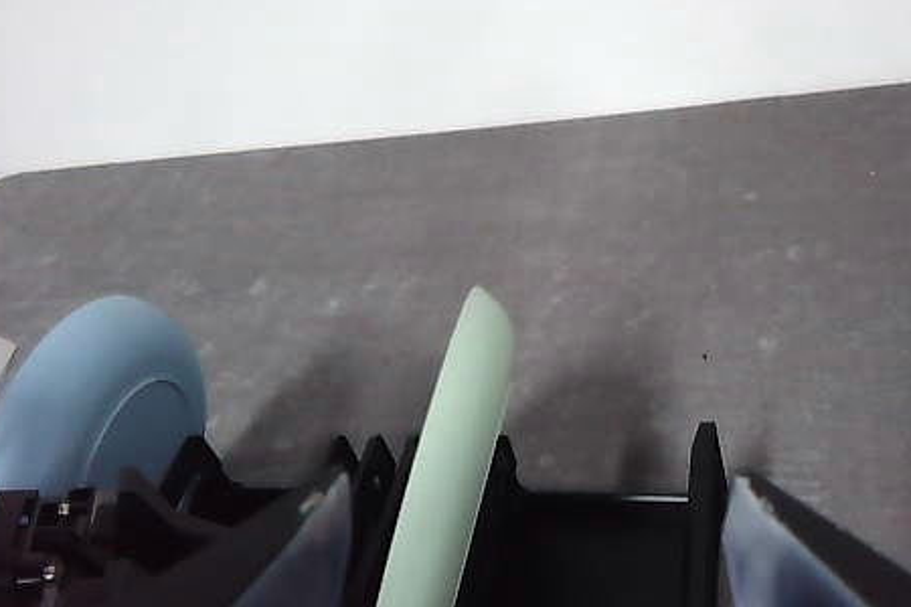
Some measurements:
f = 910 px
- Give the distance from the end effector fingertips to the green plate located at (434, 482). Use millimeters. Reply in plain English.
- The separation between the fingertips and the green plate located at (434, 482) measures 227 millimeters.
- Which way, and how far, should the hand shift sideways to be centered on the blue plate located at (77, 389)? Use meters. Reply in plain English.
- To line the gripper up with the blue plate located at (77, 389), it needs to move 0.214 meters to the left.
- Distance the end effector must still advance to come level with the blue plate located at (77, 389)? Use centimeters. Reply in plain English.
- Depth-wise, along the approach, the blue plate located at (77, 389) lies in front of the fingers by 27.9 centimeters.
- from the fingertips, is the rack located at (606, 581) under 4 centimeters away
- yes
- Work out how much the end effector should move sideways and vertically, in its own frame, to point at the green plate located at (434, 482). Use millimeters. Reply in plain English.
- To center the green plate located at (434, 482) on the tool axis, the gripper moves 41 millimeters to the left and 111 millimeters down.
